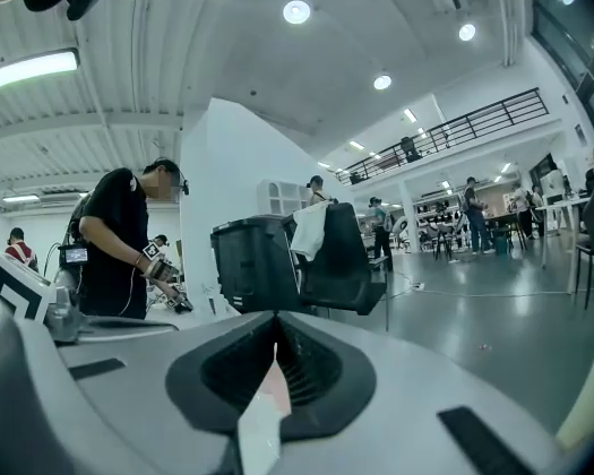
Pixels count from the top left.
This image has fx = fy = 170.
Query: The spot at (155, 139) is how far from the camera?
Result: Approximately 1.79 m
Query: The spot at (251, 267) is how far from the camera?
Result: Approximately 1.15 m
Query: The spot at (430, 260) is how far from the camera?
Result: Approximately 3.39 m
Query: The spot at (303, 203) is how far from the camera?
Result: Approximately 3.04 m
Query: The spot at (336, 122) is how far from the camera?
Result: Approximately 5.52 m
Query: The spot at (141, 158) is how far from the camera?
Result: Approximately 2.07 m
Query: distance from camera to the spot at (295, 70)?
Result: Approximately 3.46 m
